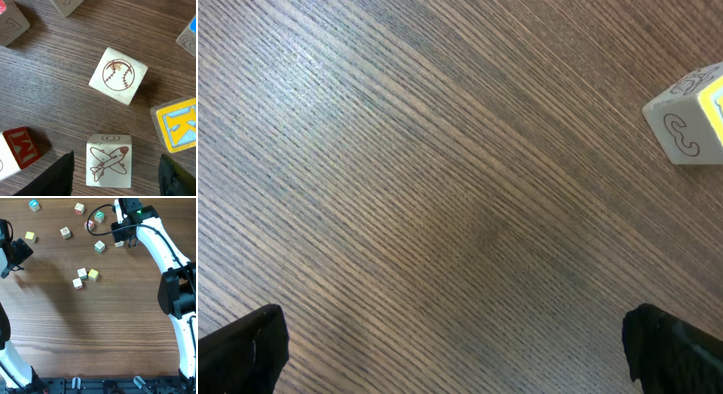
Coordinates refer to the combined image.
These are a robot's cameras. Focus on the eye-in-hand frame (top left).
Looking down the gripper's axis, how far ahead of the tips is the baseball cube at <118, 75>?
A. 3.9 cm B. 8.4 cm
A

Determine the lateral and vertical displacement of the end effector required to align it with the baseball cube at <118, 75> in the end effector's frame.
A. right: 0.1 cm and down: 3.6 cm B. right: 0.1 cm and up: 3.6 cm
B

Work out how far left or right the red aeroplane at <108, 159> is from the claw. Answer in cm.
Left: 0.5 cm.

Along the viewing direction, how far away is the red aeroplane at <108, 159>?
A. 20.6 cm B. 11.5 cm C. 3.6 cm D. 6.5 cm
B

